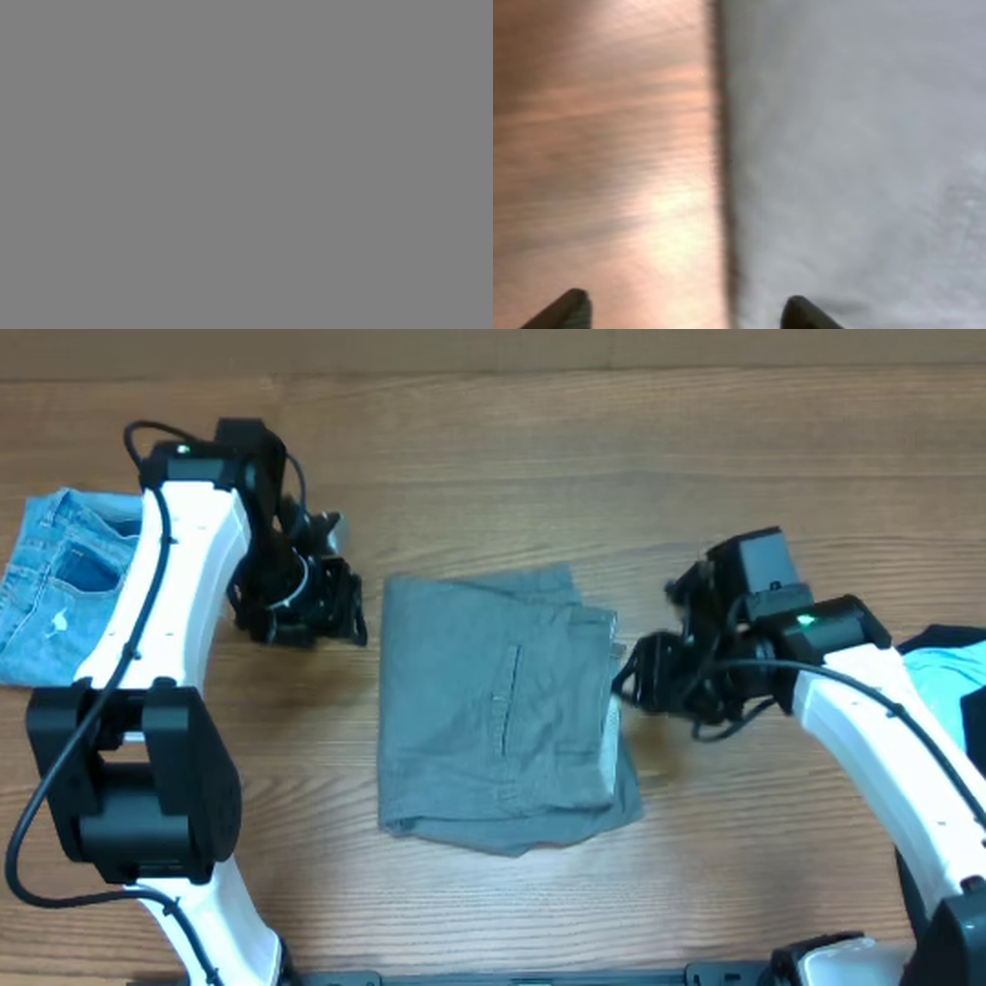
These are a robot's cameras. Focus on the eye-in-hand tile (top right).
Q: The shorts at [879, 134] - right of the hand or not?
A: Yes
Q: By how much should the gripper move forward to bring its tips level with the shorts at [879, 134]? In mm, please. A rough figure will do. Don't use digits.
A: One hundred thirty-seven millimetres
